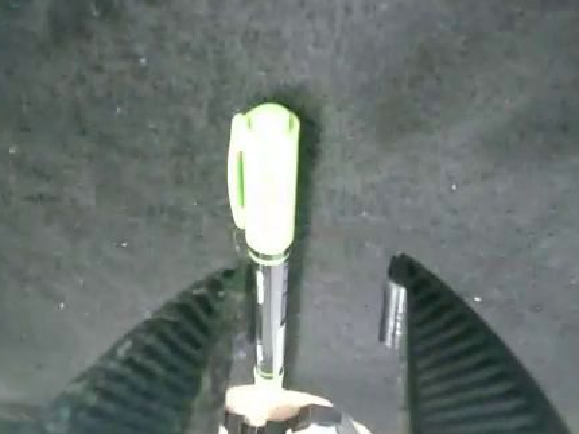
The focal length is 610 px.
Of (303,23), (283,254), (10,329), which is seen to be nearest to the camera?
(303,23)

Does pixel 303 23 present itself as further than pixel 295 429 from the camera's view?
No

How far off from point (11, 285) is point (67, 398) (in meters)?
0.120

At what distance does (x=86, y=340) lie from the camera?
0.221m

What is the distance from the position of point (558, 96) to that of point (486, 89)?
0.047ft

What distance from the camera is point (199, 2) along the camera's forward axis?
0.381ft

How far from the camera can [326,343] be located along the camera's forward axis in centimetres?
20.3

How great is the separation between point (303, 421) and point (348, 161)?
143mm

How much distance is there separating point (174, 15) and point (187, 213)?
58 mm

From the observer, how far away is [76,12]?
0.122 metres

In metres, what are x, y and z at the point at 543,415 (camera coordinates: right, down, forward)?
(0.037, 0.029, 0.088)

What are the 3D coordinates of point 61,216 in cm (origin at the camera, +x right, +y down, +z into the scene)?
(-6.2, 0.0, 16.9)

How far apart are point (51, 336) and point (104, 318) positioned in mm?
27

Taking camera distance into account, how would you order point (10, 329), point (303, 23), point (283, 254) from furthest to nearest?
point (10, 329) → point (283, 254) → point (303, 23)

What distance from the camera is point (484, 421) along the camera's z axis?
0.286 feet

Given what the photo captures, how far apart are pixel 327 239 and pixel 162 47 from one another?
66 mm

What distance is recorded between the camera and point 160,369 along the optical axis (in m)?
0.099

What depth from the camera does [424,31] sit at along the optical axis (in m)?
0.114

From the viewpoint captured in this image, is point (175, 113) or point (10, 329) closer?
point (175, 113)

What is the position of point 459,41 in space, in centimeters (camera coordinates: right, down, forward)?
(3.3, -3.4, 11.4)

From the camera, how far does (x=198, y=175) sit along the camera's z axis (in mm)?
151

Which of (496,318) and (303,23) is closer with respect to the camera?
(303,23)

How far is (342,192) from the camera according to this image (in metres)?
0.149
